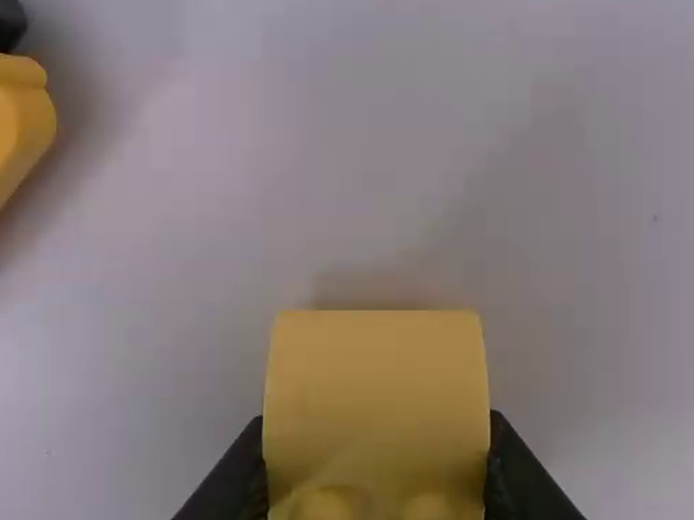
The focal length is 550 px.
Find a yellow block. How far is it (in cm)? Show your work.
Location: (378, 394)
Endpoints: (263, 442), (489, 442)
Apparent size = 489 − 263 = 226 px
Real size ≈ 3.1 cm
Depth = focal length × real size / apparent size = 550 × 3.1 / 226 = 7.5 cm
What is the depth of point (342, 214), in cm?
9.0
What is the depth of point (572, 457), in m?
0.106
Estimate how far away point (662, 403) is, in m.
0.103
